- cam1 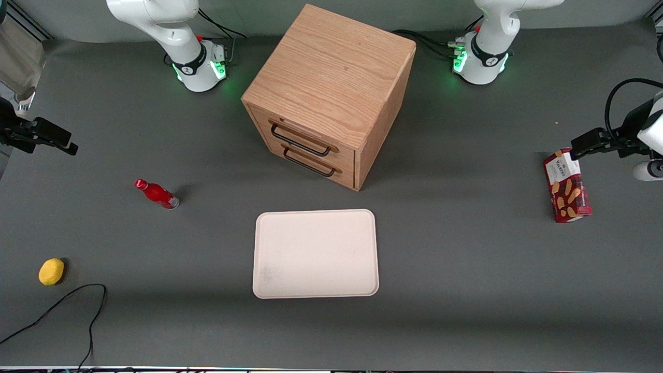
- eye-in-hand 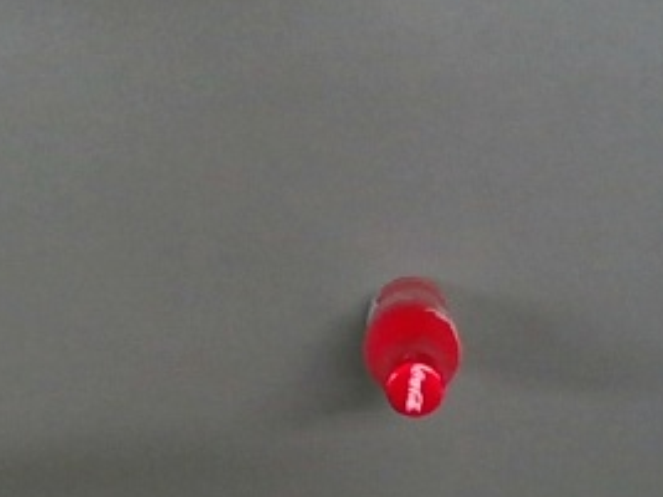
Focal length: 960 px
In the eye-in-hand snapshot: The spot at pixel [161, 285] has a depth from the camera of 62.6 centimetres.
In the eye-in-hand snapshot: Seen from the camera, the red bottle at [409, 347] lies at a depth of 45.8 centimetres.
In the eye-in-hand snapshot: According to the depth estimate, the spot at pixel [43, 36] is 61.1 centimetres from the camera.
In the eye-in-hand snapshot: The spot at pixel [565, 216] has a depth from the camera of 60.8 centimetres.
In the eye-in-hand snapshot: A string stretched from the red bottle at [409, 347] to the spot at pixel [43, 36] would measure 32.4 centimetres.
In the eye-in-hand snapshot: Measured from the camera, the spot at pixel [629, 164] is 60.2 centimetres away.
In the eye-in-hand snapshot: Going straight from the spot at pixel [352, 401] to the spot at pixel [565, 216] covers 18.4 centimetres.
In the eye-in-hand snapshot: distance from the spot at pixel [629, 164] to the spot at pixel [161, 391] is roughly 33.8 centimetres
